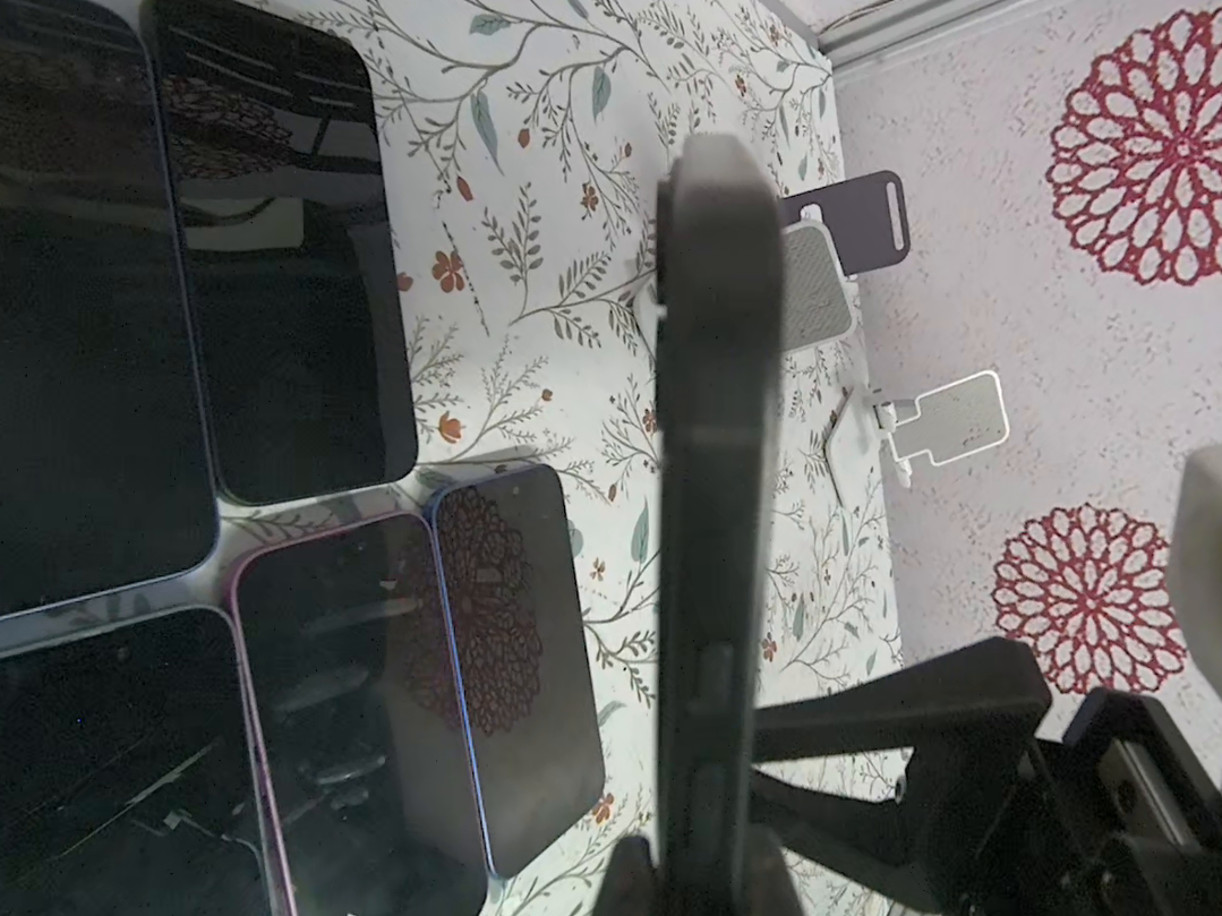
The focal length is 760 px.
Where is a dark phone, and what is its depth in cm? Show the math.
Pixel: (361, 751)
Endpoints: (267, 792), (467, 759)
Size in pixels = sqrt((467 - 267)^2 + (792 - 759)^2) = 203 px
Real size: about 7.0 cm
Distance from the camera = focal length * real size / size in pixels = 760 * 7.0 / 203 = 26.2 cm
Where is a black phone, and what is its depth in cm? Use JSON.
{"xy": [709, 775], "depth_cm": 6.7}
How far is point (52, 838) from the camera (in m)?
0.183
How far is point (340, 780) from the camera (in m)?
0.244
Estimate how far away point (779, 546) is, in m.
0.534
